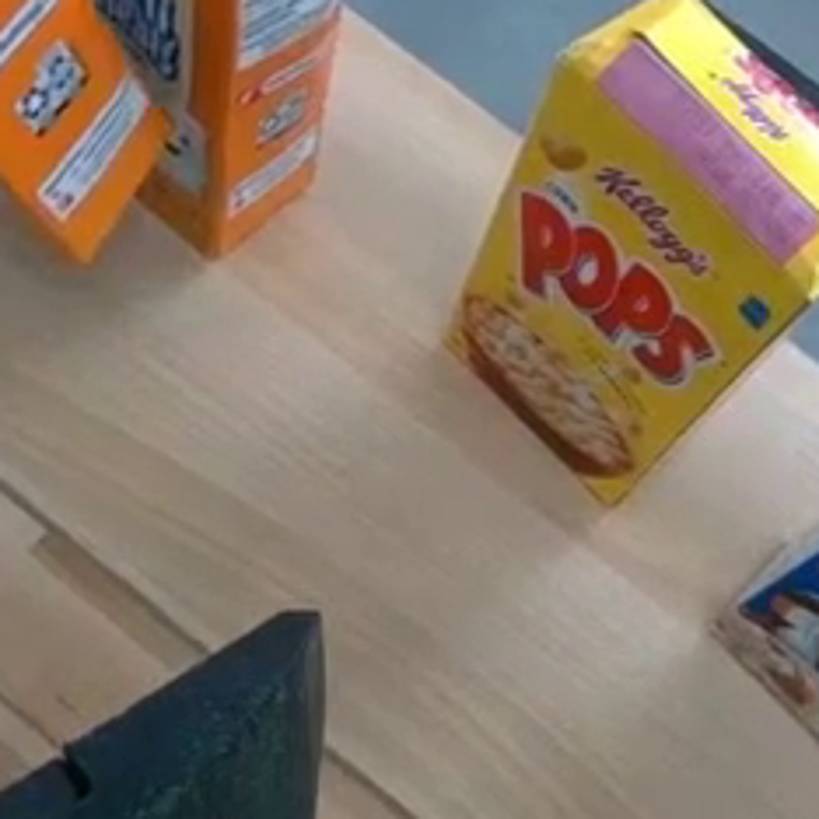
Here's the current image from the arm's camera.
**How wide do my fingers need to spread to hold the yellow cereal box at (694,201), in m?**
0.072

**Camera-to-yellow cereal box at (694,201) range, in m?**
0.235

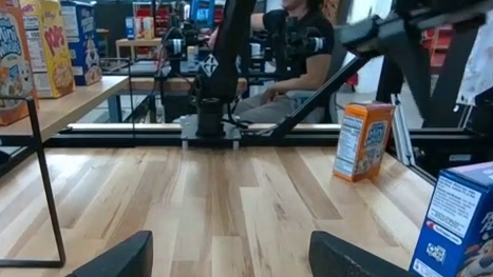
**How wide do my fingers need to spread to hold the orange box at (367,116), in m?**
0.081

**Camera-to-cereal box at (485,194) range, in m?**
0.265

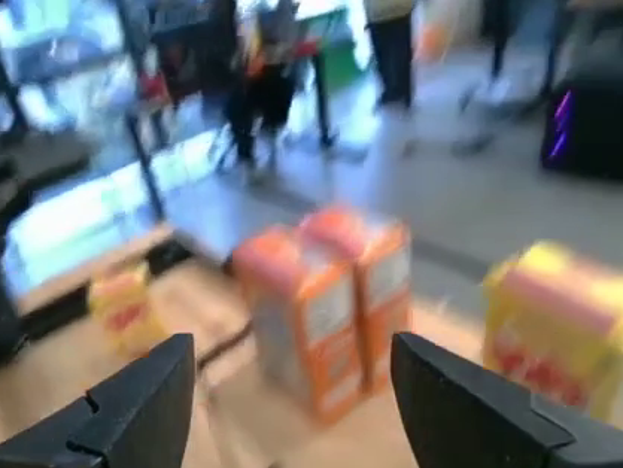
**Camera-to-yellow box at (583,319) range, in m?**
0.216

